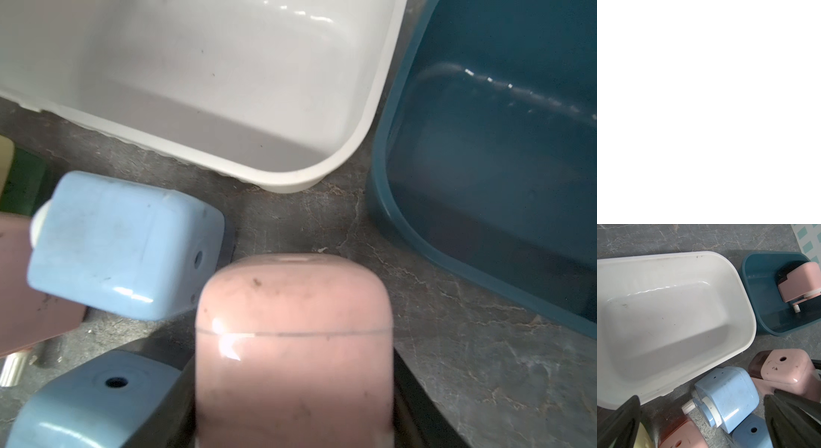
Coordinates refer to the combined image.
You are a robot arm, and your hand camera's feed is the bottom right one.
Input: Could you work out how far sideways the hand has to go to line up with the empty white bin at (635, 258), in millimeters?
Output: Left by 84 millimetres.
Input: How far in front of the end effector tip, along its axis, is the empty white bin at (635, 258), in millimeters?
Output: Approximately 123 millimetres.
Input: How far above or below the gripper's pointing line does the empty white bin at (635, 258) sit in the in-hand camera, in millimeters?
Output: Up by 96 millimetres.
